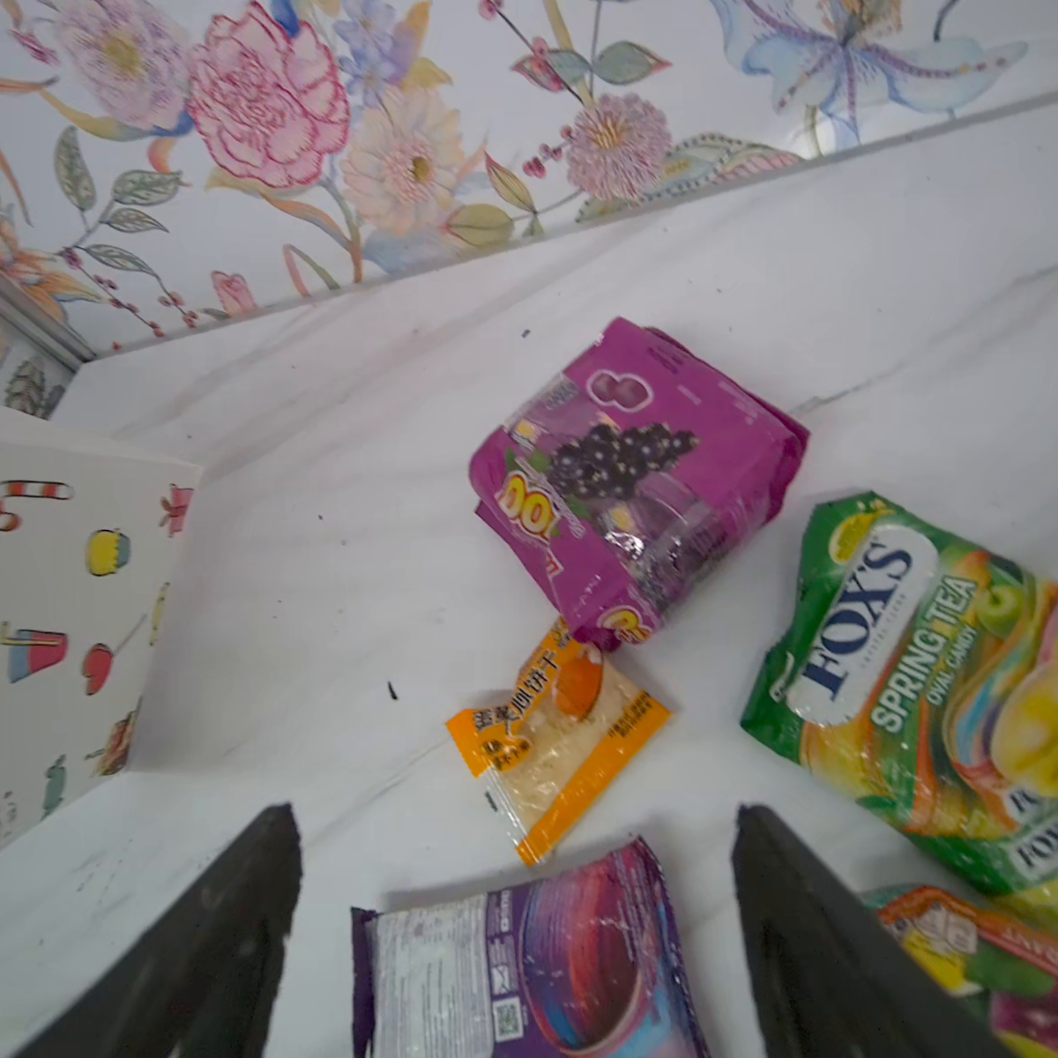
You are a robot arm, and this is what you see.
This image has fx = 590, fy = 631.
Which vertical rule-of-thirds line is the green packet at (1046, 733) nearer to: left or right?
Right
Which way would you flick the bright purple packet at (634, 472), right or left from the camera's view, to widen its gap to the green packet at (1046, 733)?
Left
